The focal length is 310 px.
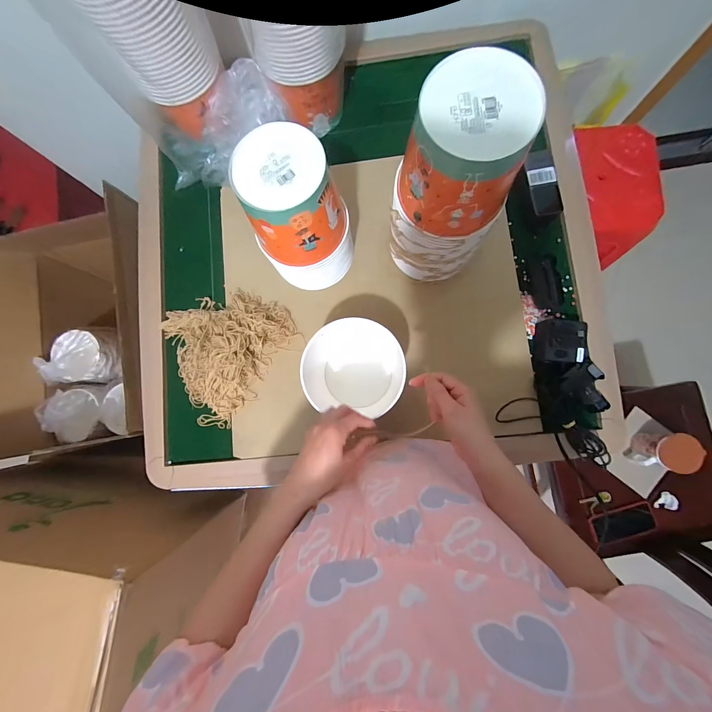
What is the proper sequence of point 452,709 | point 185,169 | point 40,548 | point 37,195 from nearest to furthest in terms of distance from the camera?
1. point 452,709
2. point 185,169
3. point 40,548
4. point 37,195

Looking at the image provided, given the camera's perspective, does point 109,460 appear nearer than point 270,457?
No

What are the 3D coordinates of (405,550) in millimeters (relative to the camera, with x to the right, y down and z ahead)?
(43, 169, 266)

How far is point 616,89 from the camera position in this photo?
2.985ft

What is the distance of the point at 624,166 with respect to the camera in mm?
841

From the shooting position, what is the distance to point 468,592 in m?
0.227

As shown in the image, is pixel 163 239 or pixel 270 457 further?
pixel 163 239

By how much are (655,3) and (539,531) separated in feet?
4.240

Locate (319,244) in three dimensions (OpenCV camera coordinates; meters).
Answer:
(-0.057, -0.176, 0.486)

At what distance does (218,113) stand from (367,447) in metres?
0.664

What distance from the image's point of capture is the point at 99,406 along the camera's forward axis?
970 mm

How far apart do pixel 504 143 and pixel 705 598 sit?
3.531 ft

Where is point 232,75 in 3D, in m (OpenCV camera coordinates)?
(-0.232, -0.527, 0.576)

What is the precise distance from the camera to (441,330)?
636 mm

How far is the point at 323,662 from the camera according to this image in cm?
19.7

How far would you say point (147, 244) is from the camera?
67.7 centimetres

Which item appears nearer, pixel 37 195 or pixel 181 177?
pixel 181 177

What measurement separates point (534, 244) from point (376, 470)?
54.9cm

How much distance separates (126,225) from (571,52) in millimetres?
1375

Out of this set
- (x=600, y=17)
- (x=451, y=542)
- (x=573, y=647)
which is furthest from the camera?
(x=600, y=17)

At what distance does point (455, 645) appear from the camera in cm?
19.4

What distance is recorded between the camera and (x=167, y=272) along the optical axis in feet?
2.226

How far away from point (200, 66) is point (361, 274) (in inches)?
18.93
